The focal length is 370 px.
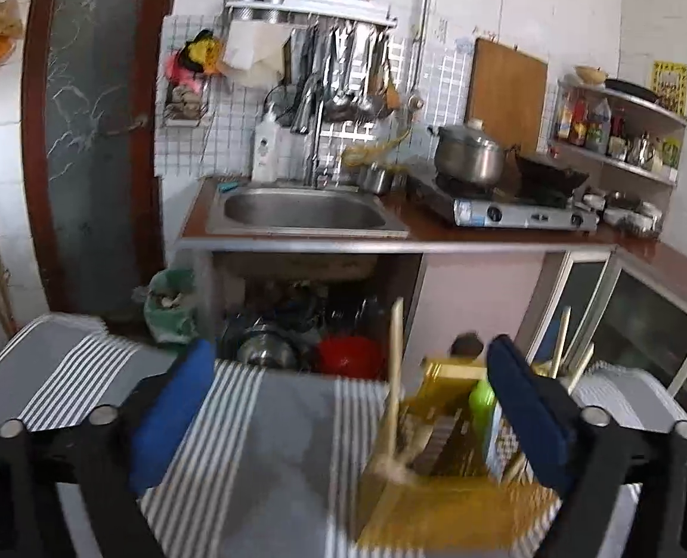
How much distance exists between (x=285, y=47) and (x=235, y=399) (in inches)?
43.94

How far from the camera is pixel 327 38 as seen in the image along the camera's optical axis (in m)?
1.044

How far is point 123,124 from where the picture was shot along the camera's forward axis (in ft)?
3.559

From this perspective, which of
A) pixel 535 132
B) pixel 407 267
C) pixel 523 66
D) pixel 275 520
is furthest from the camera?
pixel 535 132

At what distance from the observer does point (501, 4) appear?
3.769ft

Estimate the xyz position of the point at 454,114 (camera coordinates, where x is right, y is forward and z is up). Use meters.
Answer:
(0.455, 1.343, 0.663)

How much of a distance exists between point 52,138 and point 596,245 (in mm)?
2123

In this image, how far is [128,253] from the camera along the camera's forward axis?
132.6 centimetres

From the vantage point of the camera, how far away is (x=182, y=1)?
0.911 m

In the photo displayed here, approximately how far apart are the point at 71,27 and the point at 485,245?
1.637m

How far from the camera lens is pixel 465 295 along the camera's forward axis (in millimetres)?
1141

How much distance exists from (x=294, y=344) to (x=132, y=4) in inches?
53.96

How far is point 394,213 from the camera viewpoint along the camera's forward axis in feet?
3.626

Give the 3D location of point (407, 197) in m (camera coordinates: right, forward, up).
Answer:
(0.228, 1.272, 0.287)

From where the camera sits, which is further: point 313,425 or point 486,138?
point 486,138

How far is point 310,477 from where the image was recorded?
32.1cm

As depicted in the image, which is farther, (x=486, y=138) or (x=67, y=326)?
(x=486, y=138)

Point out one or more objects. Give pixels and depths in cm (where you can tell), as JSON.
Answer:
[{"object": "corner shelf", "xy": [623, 125], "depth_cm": 131.5}, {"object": "wooden stick", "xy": [395, 369]}, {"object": "yellow utensil holder", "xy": [444, 483], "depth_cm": 20.4}, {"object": "steel sink", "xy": [301, 211], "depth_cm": 106.6}, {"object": "grey striped cloth", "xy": [277, 459], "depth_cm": 33.4}, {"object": "brown door", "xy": [92, 101], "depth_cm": 100.8}]
